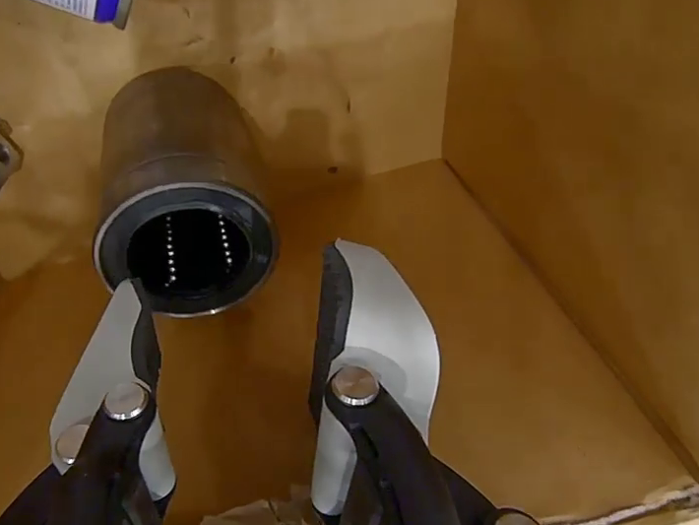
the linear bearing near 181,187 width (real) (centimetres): 5
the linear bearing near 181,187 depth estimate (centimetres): 13
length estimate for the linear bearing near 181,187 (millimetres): 82
